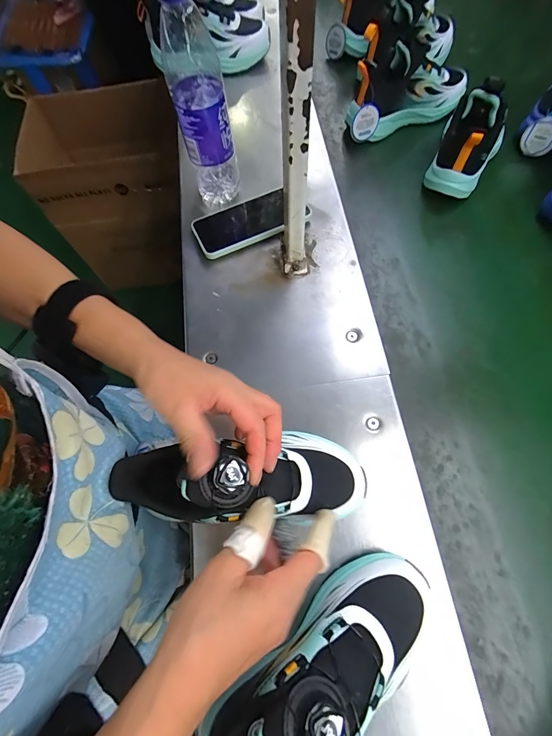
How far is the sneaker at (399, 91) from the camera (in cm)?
54.9
